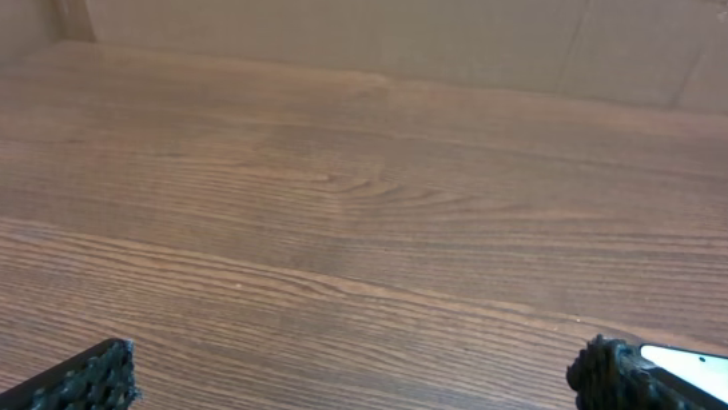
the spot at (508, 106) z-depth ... 549 mm
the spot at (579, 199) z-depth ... 405 mm
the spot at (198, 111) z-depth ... 491 mm
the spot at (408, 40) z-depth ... 576 mm
